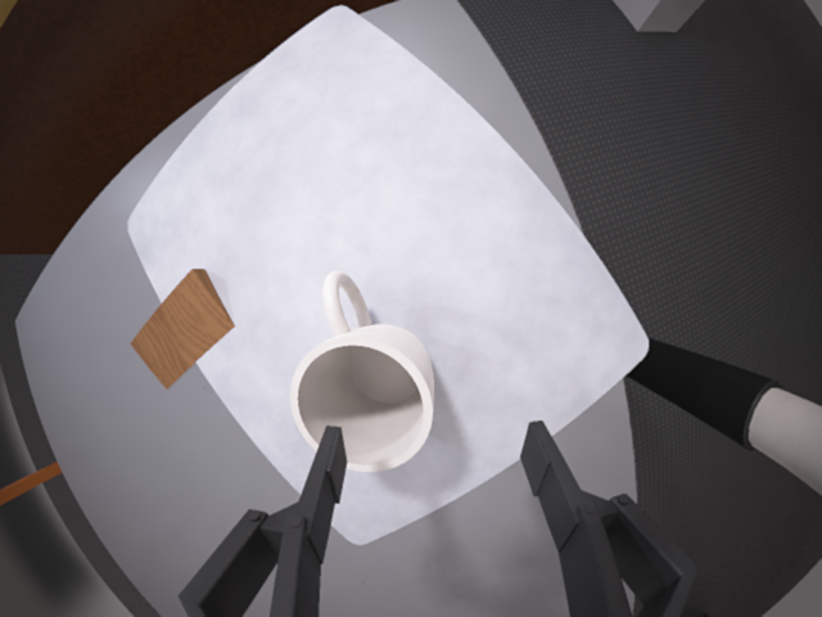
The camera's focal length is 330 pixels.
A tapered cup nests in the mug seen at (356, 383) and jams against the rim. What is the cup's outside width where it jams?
approximately 7.4 cm
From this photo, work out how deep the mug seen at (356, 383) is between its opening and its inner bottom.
approximately 9.1 cm
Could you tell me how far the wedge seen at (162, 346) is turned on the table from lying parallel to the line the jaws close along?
approximately 33 deg
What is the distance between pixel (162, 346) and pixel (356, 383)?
approximately 22.5 cm
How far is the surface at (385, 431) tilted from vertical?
approximately 3 deg
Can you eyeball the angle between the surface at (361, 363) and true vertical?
approximately 90 deg
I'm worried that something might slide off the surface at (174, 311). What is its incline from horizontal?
approximately 17 deg
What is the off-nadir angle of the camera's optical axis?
approximately 8 deg
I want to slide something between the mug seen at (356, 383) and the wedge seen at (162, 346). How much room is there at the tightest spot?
approximately 11.5 cm
